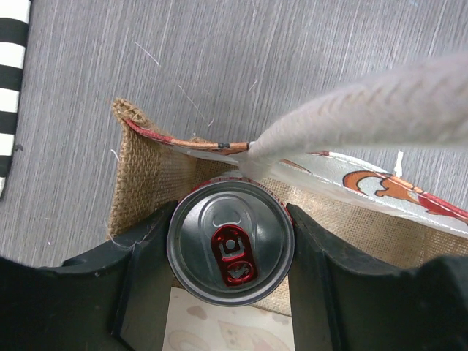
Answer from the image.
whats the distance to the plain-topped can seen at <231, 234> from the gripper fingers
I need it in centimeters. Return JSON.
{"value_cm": 4.0}
